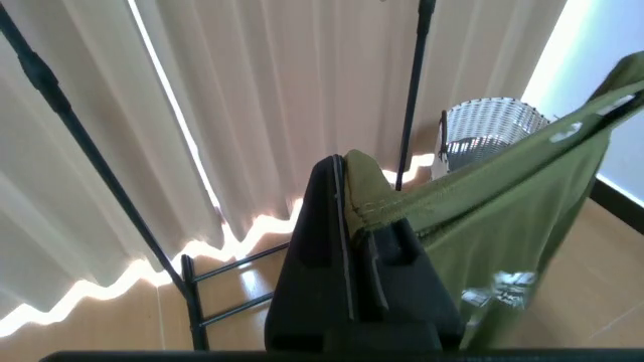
point (117, 210) depth (from camera) (millimetres): 960
point (526, 32) depth value (millimetres): 1189
foreground pick, point (232, 330) vs point (312, 17): point (312, 17)
camera depth of point (178, 88) (millimetres): 776
